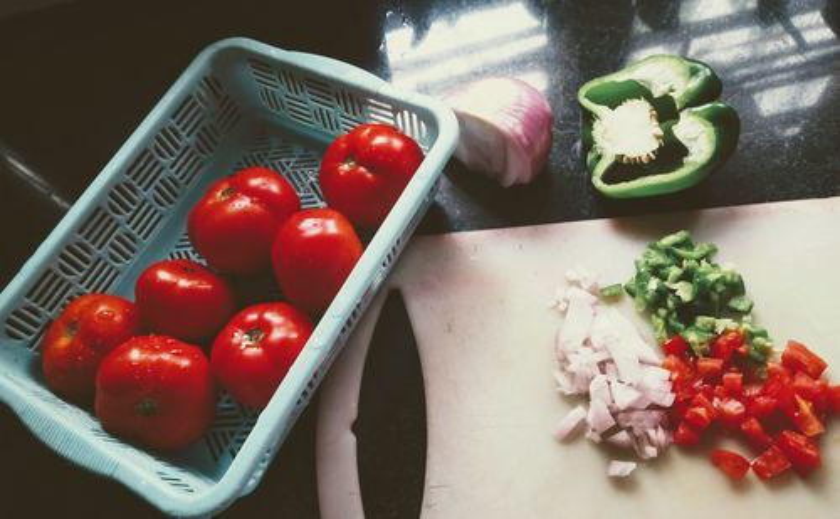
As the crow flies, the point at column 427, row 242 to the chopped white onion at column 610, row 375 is 132 mm.
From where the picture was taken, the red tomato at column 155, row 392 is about 603 mm away.
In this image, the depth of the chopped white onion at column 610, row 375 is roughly 637 mm.
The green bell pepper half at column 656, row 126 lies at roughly 667 mm from the camera.
